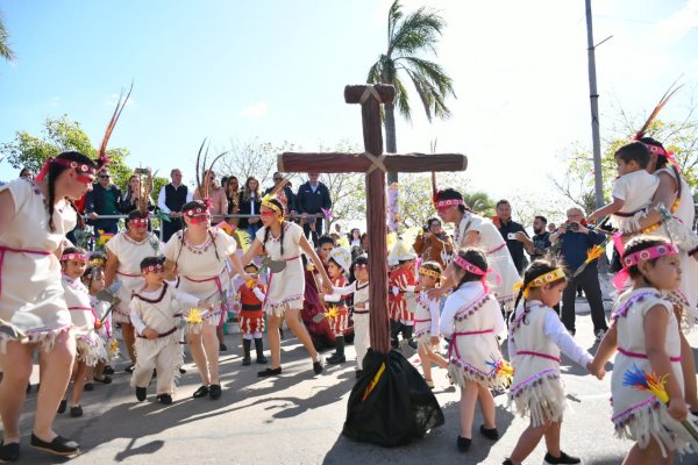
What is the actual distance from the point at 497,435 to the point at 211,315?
114 inches

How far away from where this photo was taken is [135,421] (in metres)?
4.40

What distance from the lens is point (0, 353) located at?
10.9 ft

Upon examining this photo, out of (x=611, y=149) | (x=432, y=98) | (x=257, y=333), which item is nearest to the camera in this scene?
(x=257, y=333)

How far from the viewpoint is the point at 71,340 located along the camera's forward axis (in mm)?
3576

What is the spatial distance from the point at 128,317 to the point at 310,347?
2.16m

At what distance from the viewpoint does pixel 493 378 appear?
3588mm

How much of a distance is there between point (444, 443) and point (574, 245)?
494 cm

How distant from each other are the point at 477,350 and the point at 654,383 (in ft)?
4.55

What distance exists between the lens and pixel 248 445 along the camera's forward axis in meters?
3.65

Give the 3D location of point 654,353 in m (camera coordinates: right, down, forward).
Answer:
(1.43, 0.57, 2.41)

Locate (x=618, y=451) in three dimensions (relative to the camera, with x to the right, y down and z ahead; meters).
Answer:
(1.73, 1.41, 3.30)

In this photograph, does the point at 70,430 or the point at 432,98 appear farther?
the point at 432,98

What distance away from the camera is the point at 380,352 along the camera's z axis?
12.3 feet

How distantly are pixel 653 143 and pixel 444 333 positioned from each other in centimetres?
241

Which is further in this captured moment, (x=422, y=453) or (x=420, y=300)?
(x=420, y=300)

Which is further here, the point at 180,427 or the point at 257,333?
the point at 257,333

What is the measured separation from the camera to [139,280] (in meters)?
6.05

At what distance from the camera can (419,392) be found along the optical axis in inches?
142

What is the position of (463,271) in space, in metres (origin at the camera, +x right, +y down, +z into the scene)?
(0.86, 0.29, 3.84)

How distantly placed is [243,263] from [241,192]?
4.82m

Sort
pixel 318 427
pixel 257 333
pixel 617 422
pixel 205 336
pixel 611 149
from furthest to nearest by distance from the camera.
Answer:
pixel 611 149 > pixel 257 333 > pixel 205 336 > pixel 318 427 > pixel 617 422

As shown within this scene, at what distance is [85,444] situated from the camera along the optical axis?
3.81 meters
